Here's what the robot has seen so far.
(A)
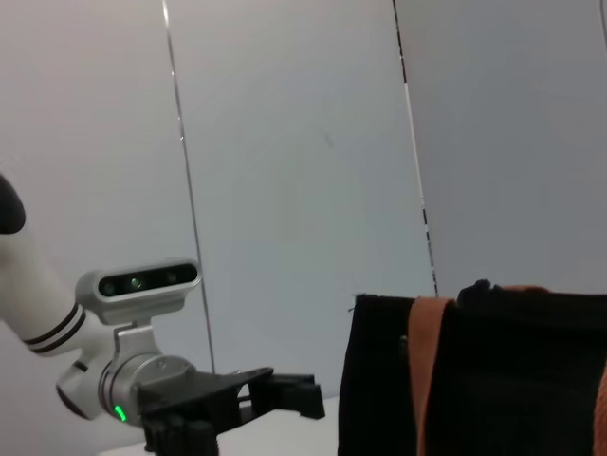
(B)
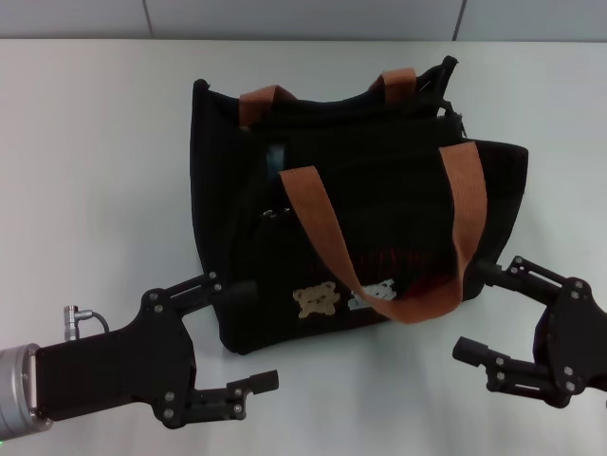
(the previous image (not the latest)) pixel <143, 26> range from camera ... 85.9 centimeters
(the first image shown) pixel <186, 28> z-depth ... 87.7 centimeters
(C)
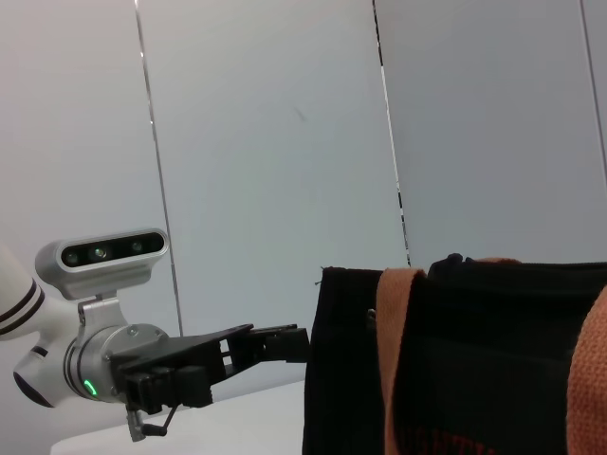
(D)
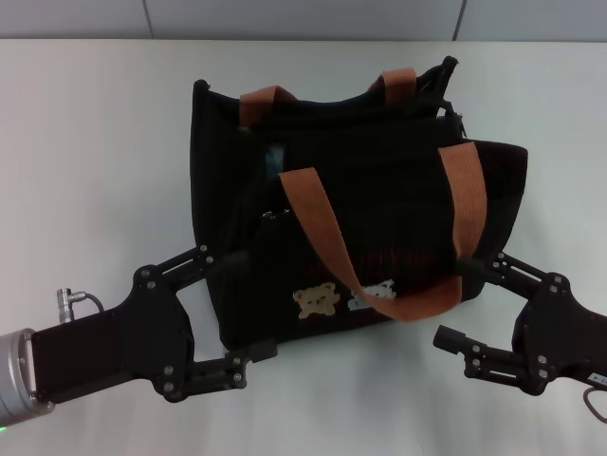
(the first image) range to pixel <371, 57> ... 97.7 centimeters
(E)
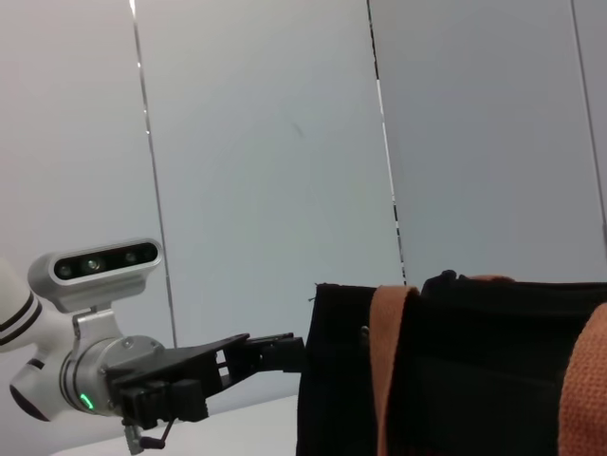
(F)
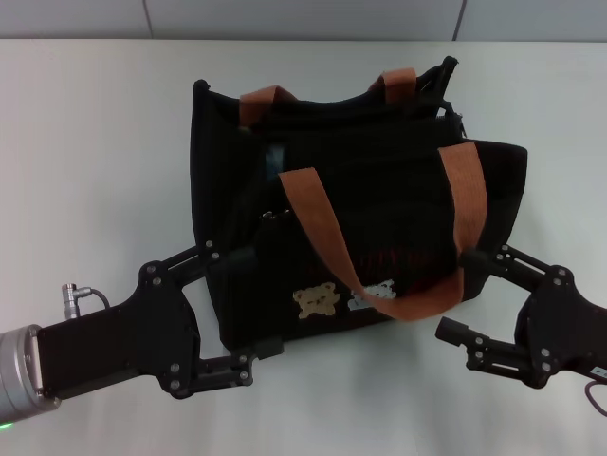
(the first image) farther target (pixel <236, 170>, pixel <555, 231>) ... pixel <236, 170>
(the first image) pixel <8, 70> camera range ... 79.9 centimeters
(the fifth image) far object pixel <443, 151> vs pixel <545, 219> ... pixel <443, 151>
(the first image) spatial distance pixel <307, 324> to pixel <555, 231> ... 39.4 centimeters
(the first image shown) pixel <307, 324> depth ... 91.8 centimeters
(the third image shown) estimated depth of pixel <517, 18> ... 71.9 centimeters
